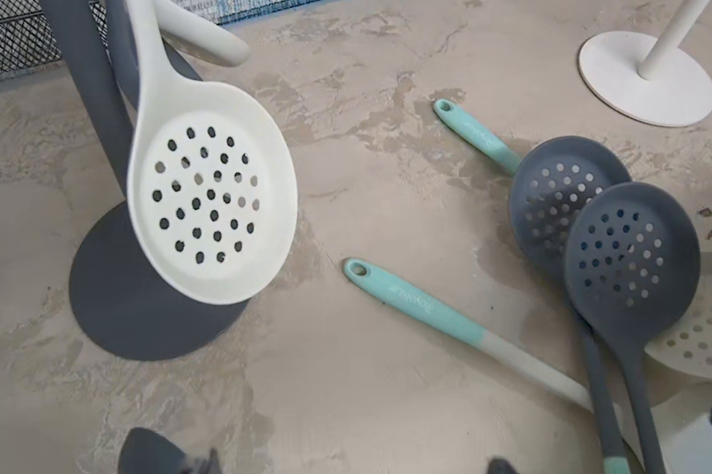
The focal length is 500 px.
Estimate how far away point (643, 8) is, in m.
0.621
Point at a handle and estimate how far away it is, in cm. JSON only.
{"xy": [370, 278], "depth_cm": 37.2}
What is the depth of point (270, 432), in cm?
31.7
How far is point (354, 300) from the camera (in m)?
0.373
